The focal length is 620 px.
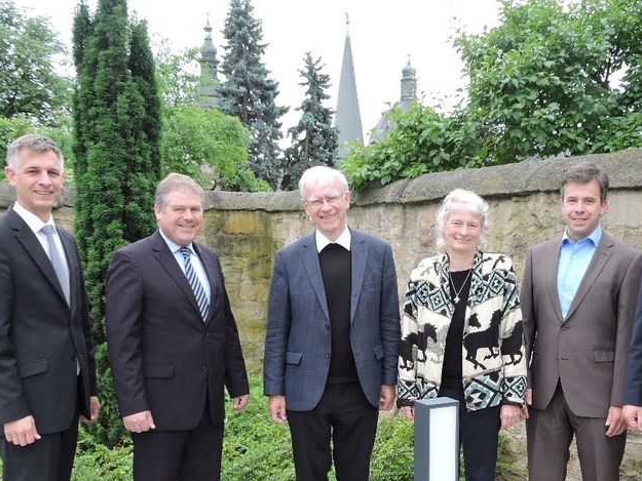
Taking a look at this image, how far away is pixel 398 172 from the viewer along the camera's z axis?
4558 millimetres

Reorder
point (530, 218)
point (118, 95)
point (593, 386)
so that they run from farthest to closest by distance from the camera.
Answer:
point (118, 95) → point (530, 218) → point (593, 386)

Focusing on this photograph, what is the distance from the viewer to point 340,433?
8.53 feet

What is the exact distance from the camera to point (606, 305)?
226cm

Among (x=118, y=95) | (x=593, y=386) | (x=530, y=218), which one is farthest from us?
(x=118, y=95)

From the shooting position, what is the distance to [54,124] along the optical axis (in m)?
18.7

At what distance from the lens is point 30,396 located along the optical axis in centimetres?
224

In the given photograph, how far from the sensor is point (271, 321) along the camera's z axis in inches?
102

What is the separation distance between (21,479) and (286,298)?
1129 millimetres

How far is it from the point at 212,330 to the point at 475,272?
3.59ft

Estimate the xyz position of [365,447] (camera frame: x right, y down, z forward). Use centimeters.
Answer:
(19, 87, 259)

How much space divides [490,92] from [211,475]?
315cm

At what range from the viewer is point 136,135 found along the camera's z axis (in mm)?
4135

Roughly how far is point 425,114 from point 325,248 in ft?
7.85

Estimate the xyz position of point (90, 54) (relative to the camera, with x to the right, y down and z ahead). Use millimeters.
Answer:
(-1470, -1194, 4096)

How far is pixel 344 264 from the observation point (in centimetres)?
260

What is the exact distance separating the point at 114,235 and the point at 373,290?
6.86 feet

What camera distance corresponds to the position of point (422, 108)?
15.5 feet

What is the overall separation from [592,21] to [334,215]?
3280mm

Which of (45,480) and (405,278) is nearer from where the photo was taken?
(45,480)

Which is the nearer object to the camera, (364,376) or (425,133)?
(364,376)

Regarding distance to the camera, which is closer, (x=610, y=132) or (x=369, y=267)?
(x=369, y=267)

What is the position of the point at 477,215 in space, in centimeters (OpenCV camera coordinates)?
(60, -9, 234)
